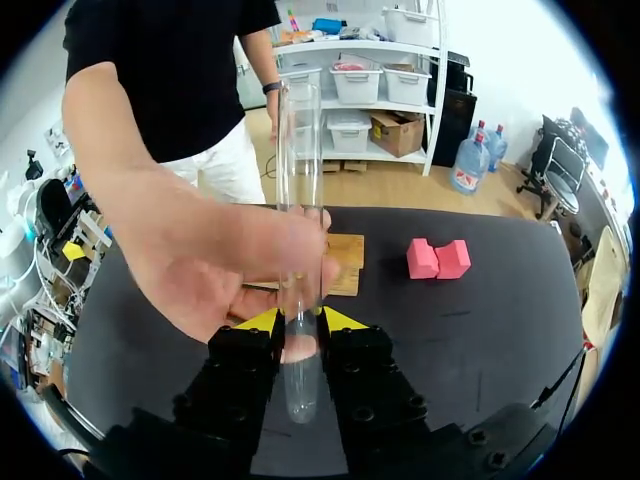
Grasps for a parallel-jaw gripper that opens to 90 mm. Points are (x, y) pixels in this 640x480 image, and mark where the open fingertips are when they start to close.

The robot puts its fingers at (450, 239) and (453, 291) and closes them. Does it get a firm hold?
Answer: Yes

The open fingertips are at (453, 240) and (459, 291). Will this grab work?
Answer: Yes

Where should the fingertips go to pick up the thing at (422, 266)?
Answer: [[432, 245], [437, 283]]

